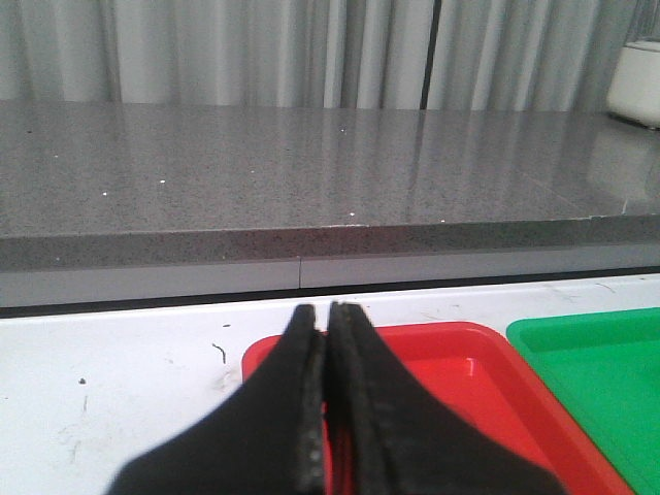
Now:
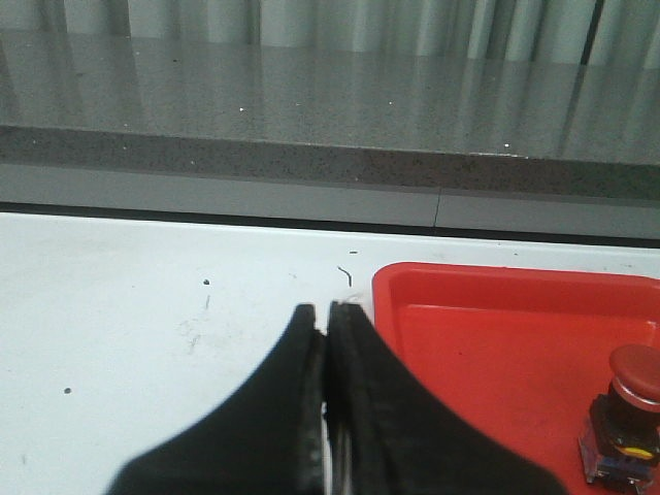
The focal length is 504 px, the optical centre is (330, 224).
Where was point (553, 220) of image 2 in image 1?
[396, 272]
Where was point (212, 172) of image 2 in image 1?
[80, 266]
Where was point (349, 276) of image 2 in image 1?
[223, 353]
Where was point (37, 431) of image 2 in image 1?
out of view
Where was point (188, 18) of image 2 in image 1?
[39, 79]
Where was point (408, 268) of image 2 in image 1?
[274, 342]
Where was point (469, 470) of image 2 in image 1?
on the gripper
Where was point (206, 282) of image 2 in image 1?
[82, 381]
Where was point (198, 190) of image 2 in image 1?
[66, 283]
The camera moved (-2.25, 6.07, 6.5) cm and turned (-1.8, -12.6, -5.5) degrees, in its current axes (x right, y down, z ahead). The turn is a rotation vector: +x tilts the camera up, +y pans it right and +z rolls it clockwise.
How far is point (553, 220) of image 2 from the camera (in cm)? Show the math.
Match in image 1: (396, 272)
Lens distortion: small
With the camera's turn undone = (396, 272) rotated by (1.8, 12.6, 5.5) degrees = (509, 270)
Disparity in y = 270 - 220 = 50 px
Pixels from centre = 270 - 224 = 46 px
Depth = (focal length * move down - pixels from centre * move ahead) / disparity = (504 * 6.07 - 46 * 6.5) / 50 = (3059.28 - 299) / 50 = 2760.28 / 50 = 55.2 cm
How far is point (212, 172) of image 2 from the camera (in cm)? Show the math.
Match in image 1: (80, 266)
Lens distortion: small
With the camera's turn undone = (80, 266) rotated by (1.8, 12.6, 5.5) degrees = (205, 230)
Disparity in y = 230 - 172 = 58 px
Pixels from centre = 230 - 224 = 6 px
Depth = (focal length * move down - pixels from centre * move ahead) / disparity = (504 * 6.07 - 6 * 6.5) / 58 = (3059.28 - 39) / 58 = 3020.28 / 58 = 52.1 cm
